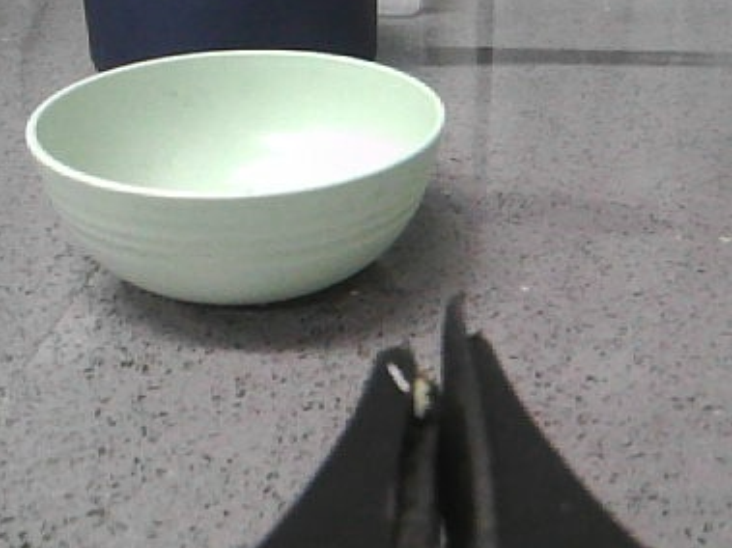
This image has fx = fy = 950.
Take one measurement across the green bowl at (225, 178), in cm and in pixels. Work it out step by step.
Actual size ≈ 11.4 cm
Opposite edges: (43, 177), (429, 177)
Size in the image = 429 − 43 = 386 px
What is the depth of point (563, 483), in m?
0.082
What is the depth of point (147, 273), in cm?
27.6
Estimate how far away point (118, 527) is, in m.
0.221
